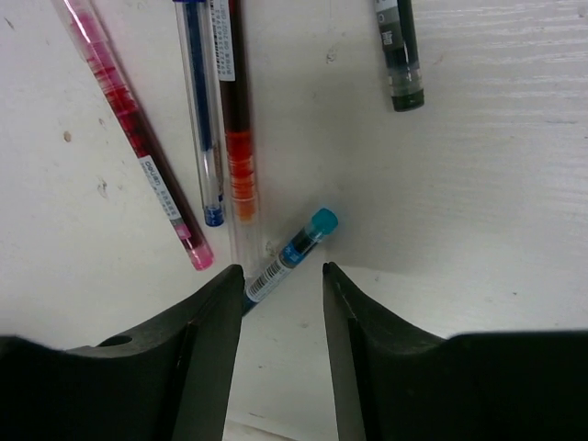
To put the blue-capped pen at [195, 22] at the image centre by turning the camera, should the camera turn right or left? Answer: left
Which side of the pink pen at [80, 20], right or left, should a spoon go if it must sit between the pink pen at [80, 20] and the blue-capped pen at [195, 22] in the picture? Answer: right
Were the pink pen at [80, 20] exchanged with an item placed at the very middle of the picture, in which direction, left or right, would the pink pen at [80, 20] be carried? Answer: right
